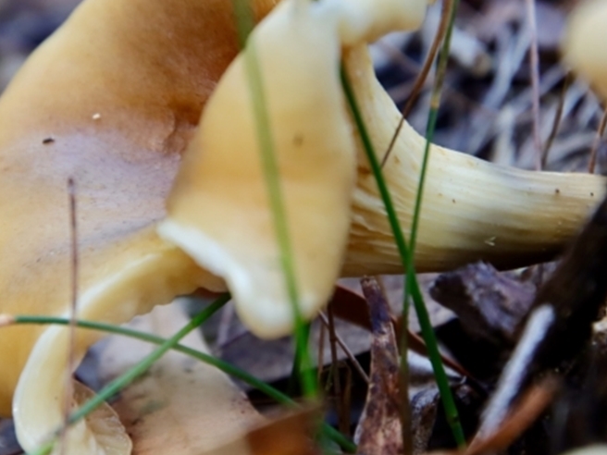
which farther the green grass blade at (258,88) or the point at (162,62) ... point at (162,62)
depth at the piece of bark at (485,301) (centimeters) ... 15.2
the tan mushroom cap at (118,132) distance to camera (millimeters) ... 158
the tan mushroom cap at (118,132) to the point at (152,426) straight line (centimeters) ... 3.4
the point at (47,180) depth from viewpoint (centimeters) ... 14.8
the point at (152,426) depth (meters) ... 0.150
